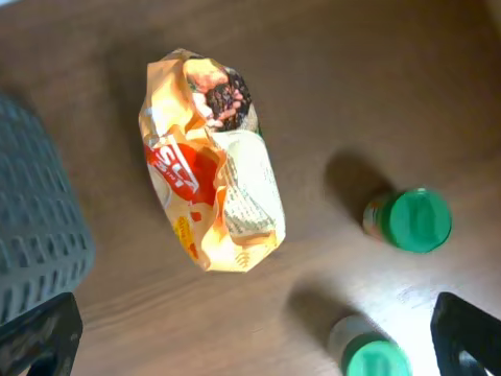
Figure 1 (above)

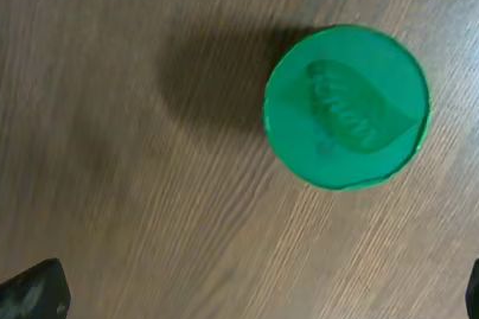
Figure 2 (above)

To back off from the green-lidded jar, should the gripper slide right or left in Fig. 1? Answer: Left.
